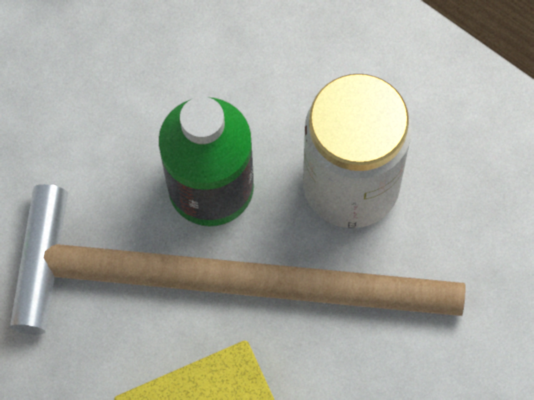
the hammer at (198, 274) distance from the bottle at (207, 161) (cm) ... 10
pixel (362, 167) → pixel (200, 312) length (cm) ... 18
measured depth of the jar at (355, 150) (cm) ... 102
3D dist the jar at (355, 150) to pixel (71, 252) (cm) ... 24
direct distance pixel (234, 287)–pixel (143, 7) (cm) ... 26
